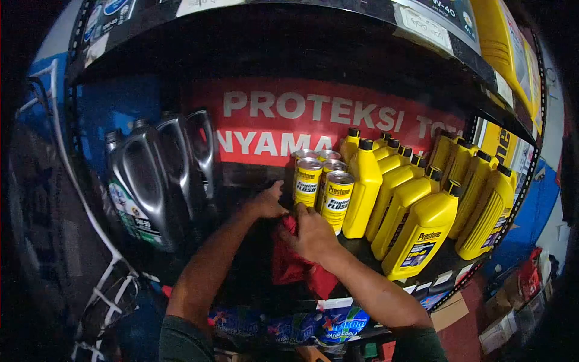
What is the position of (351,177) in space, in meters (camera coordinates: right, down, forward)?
(0.136, -0.005, 0.415)

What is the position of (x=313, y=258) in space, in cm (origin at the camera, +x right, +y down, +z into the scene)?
(4.0, 14.8, 32.8)

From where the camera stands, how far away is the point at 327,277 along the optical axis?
32.8 cm

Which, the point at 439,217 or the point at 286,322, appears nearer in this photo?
the point at 439,217

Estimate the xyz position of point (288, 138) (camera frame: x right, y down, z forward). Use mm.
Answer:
(-12, -132, 574)

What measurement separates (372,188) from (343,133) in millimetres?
258

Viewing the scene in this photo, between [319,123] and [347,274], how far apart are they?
17.26 inches

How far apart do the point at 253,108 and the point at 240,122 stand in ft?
0.194

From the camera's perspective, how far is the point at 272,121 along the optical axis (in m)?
0.545

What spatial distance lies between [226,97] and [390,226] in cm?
57.0

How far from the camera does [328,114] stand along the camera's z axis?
546mm

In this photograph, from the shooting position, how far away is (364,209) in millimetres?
402

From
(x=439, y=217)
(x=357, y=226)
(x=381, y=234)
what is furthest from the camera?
(x=357, y=226)

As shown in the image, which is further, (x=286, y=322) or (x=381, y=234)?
(x=286, y=322)

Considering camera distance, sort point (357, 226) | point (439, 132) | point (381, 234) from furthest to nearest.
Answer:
point (439, 132)
point (357, 226)
point (381, 234)

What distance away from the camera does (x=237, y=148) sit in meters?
0.583

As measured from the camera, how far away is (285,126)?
55.7 cm

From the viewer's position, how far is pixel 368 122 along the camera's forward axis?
1.777ft

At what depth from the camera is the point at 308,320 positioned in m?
0.435

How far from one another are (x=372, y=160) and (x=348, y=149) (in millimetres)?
90

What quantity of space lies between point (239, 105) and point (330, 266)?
49.9cm

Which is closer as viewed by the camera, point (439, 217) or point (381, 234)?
point (439, 217)

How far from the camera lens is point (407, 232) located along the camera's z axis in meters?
0.299
